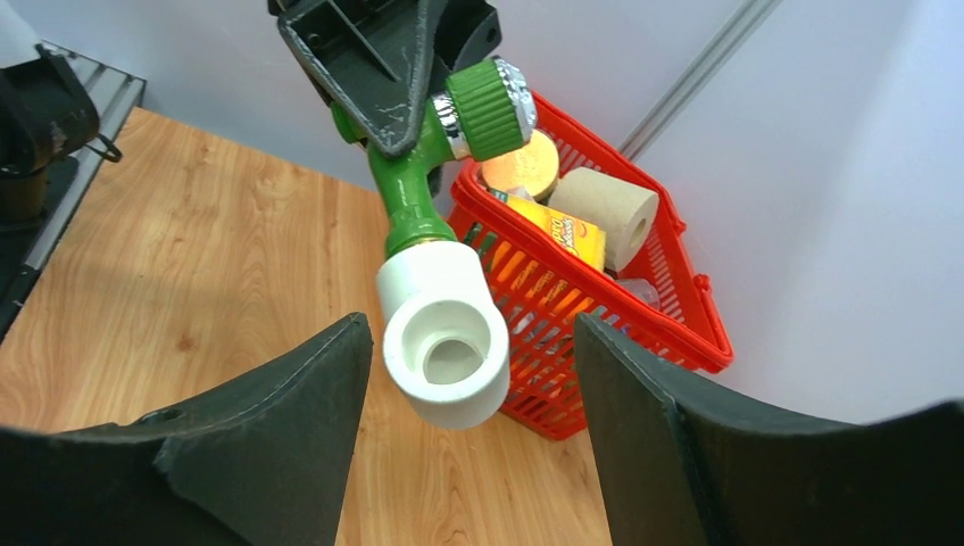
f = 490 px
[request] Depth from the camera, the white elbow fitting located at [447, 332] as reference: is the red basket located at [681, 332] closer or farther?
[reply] Farther
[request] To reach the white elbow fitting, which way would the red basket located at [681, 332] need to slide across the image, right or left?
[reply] Left
